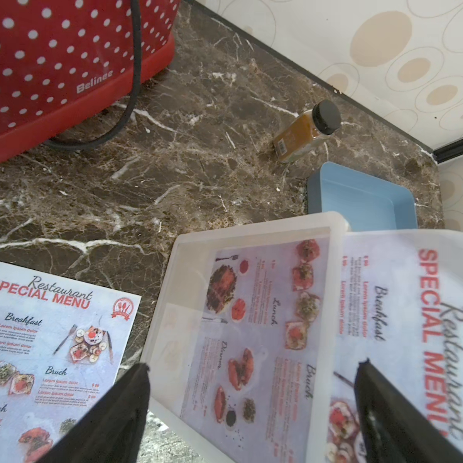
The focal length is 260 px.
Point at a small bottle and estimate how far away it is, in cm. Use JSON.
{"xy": [316, 122], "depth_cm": 35.4}
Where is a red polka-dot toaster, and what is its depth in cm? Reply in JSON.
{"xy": [0, 71], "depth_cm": 17.8}
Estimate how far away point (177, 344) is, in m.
0.246
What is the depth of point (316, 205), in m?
0.422
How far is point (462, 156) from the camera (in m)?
0.738
